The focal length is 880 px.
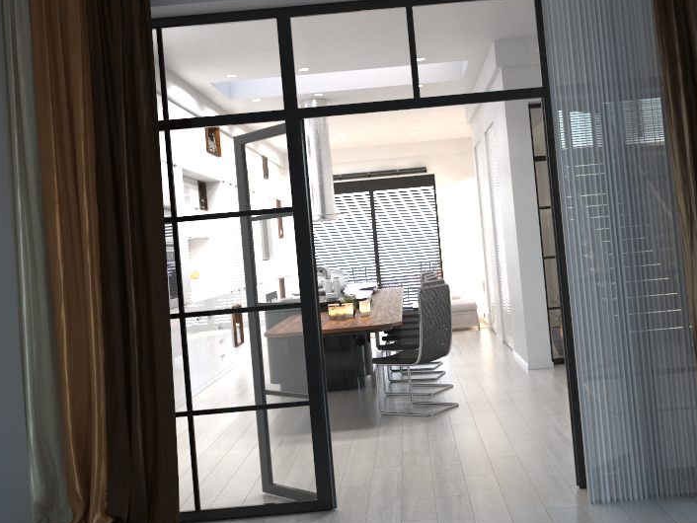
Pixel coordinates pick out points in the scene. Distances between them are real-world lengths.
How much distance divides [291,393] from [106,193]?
141 centimetres

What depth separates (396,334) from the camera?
914 centimetres

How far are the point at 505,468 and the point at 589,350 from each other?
3.86 feet

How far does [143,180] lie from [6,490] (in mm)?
1734

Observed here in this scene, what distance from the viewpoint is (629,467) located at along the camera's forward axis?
437 centimetres

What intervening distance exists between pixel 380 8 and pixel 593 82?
3.95 ft

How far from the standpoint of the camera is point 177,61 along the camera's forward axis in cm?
474

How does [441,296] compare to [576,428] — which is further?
[441,296]

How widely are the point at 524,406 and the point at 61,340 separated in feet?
12.7

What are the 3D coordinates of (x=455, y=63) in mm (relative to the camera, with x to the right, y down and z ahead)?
(575, -1064, 4638)

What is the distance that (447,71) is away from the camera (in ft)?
15.2

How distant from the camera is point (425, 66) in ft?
15.3

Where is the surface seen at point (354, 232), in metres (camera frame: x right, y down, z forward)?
(0.13, -0.59, 17.63)

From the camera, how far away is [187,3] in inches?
177

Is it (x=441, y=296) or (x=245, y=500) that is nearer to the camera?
(x=245, y=500)

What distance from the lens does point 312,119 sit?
444 inches

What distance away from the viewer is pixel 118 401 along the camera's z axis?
4.44m

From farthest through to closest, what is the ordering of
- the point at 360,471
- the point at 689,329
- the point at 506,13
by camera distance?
the point at 360,471
the point at 506,13
the point at 689,329

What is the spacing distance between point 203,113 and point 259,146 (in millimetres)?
345

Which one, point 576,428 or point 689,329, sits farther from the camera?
point 576,428

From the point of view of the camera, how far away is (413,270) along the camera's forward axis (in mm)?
17576

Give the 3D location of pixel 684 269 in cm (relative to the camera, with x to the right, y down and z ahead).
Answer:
(163, 4, 416)

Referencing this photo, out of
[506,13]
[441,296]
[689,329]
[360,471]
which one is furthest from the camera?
[441,296]
